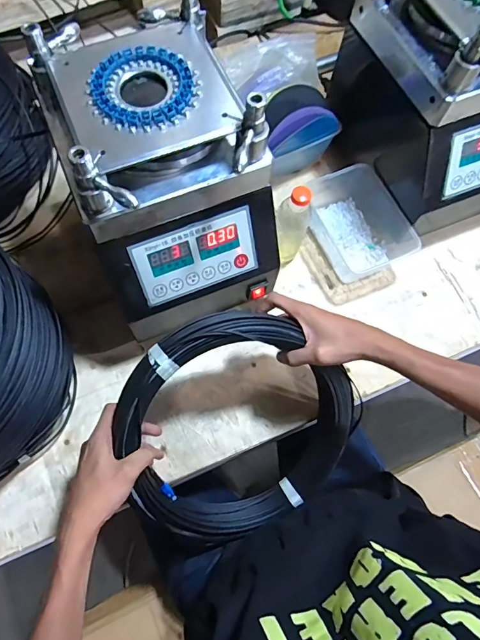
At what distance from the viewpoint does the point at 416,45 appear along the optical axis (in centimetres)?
52.2

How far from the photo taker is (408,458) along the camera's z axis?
1.311 meters

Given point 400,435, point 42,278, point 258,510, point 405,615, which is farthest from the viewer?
point 400,435

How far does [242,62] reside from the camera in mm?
639

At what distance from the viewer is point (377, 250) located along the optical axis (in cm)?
68.7

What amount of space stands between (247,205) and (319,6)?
2.404 ft

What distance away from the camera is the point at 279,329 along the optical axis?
18.55 inches

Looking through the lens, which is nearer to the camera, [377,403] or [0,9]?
[0,9]

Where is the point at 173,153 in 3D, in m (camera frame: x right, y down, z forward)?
(-0.069, -0.169, 0.414)

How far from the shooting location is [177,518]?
500 mm

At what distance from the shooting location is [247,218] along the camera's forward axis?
0.496 metres

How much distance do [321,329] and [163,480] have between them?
289 mm

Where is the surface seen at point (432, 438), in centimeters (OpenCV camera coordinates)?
(58.6, 36.6, 125.3)

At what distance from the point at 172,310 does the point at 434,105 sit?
0.416 metres

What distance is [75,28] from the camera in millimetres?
461

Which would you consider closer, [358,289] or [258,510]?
[258,510]

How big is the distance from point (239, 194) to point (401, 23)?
0.311 metres

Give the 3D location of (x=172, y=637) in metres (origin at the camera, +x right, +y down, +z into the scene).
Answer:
(-0.103, 0.482, 0.577)

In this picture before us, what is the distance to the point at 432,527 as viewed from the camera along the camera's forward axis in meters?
0.344

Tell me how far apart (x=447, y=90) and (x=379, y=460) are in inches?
20.19

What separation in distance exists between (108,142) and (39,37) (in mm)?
142

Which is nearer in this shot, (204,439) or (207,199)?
(207,199)

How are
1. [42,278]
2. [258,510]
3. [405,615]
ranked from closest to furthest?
[405,615], [258,510], [42,278]
